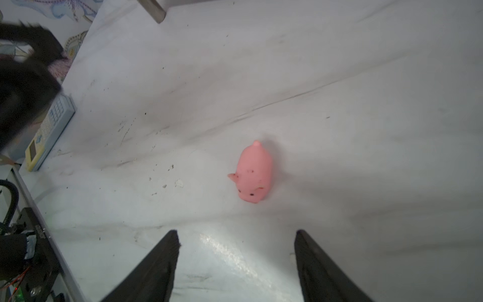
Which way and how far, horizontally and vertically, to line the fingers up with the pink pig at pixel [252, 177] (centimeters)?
right by 1.2 centimetres, up by 0.5 centimetres

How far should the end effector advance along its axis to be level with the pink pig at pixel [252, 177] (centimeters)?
4.8 centimetres

